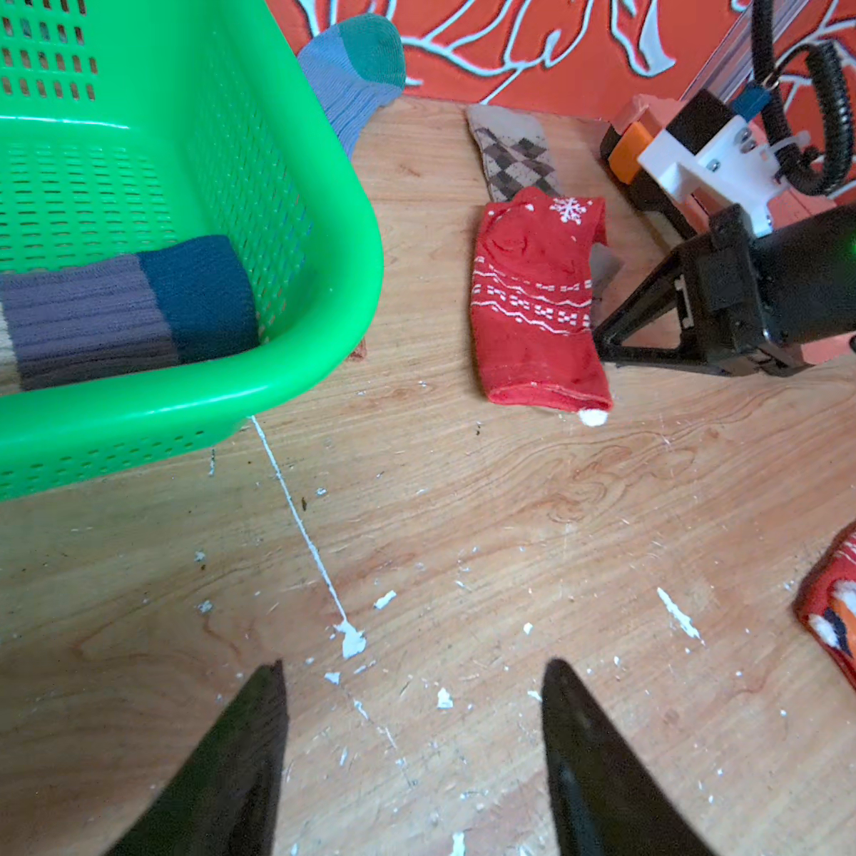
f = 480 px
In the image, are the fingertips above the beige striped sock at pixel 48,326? no
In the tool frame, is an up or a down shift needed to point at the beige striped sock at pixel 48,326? up
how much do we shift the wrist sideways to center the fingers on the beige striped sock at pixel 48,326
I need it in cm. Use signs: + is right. -14.0
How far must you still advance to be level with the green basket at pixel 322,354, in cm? 6.3
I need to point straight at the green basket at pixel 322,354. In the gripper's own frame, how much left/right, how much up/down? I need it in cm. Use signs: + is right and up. (-2.3, 4.2)
